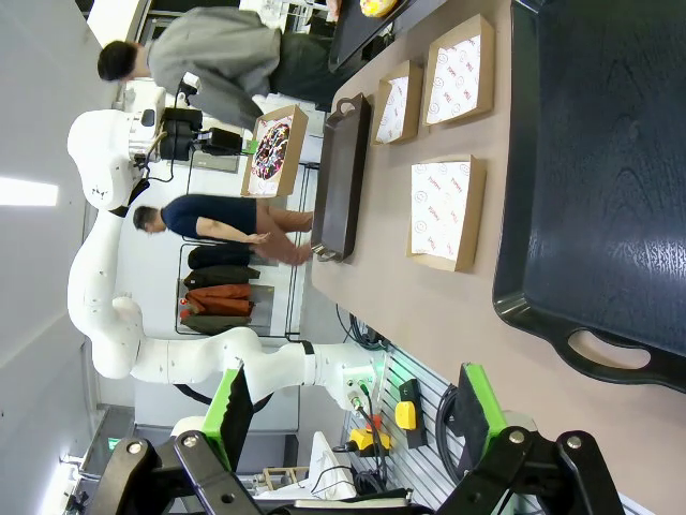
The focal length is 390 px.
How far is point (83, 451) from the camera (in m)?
3.06
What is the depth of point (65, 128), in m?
2.44
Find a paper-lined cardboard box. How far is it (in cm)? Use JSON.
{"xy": [448, 185], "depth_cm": 50.6}
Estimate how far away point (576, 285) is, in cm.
31.1
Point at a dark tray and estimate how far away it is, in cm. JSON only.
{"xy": [334, 199], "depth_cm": 99.6}
